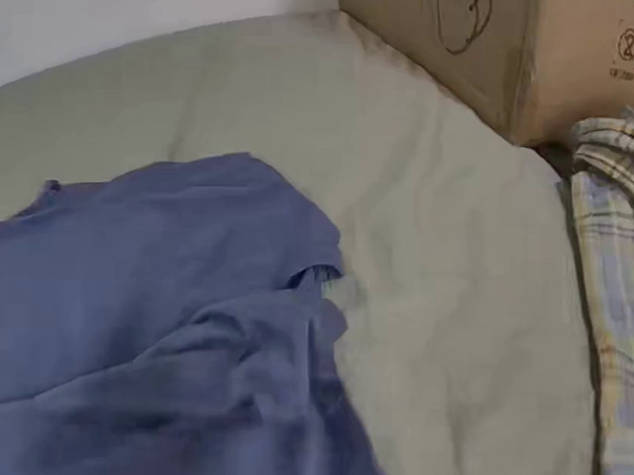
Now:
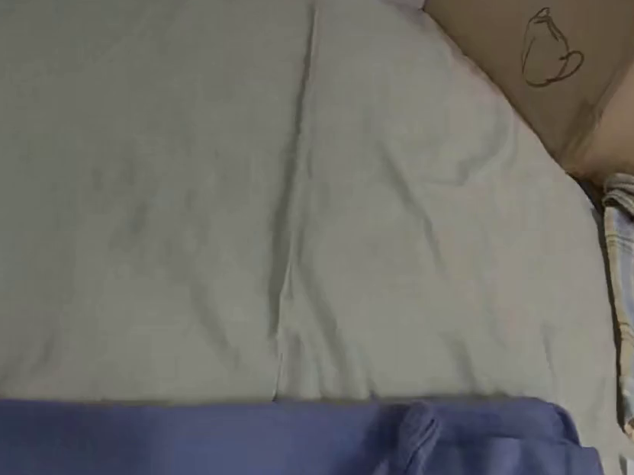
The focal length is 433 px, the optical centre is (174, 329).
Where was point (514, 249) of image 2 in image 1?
[416, 307]
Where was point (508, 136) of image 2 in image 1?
[427, 132]
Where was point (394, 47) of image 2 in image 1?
[288, 77]
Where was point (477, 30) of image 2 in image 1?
[390, 10]
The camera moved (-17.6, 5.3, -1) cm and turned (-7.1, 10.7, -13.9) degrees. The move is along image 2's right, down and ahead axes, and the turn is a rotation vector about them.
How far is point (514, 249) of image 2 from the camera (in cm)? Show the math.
Same point in image 1: (416, 307)
Lens distortion: too large to triangulate
Estimated depth ≈ 29.0 cm
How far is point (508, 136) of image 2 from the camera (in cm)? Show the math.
Same point in image 1: (427, 132)
Lens distortion: too large to triangulate
Estimated depth ≈ 40.0 cm
